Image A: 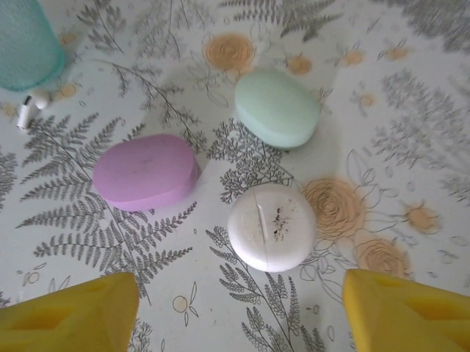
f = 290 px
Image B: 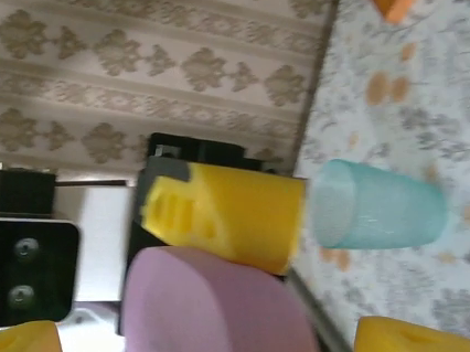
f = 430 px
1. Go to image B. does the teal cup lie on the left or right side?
Right
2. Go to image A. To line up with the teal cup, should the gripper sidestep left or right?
Left
